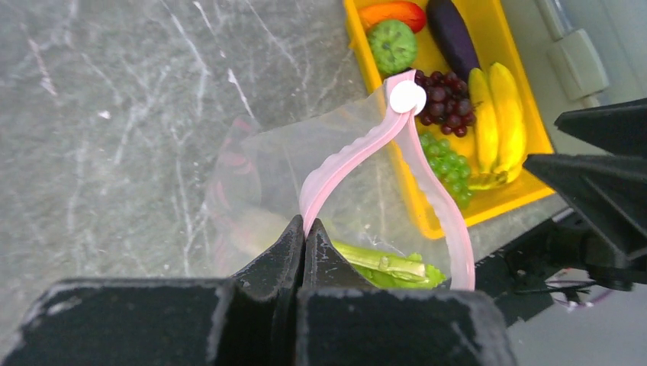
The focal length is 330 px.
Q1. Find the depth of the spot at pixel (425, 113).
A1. 49.9 centimeters

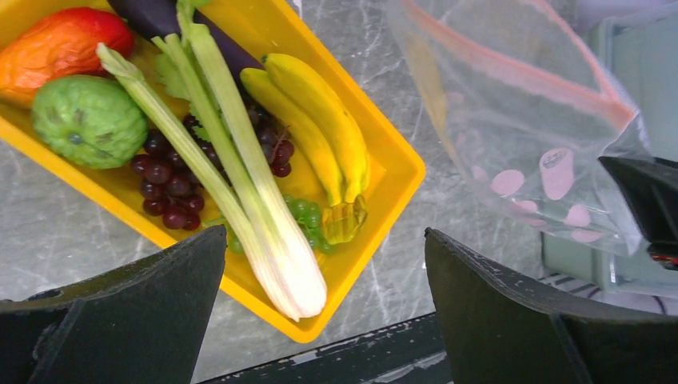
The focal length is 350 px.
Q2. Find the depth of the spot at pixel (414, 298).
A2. 49.4 centimeters

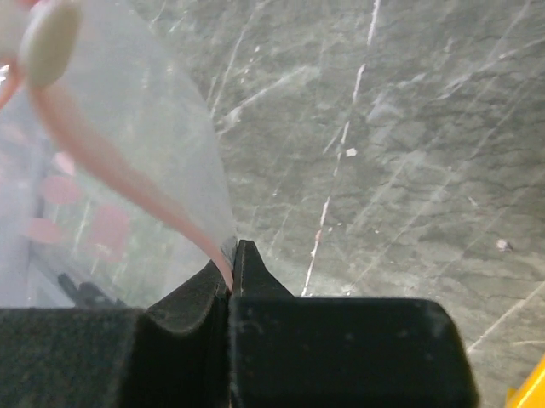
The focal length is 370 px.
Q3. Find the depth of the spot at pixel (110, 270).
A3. 47.7 centimeters

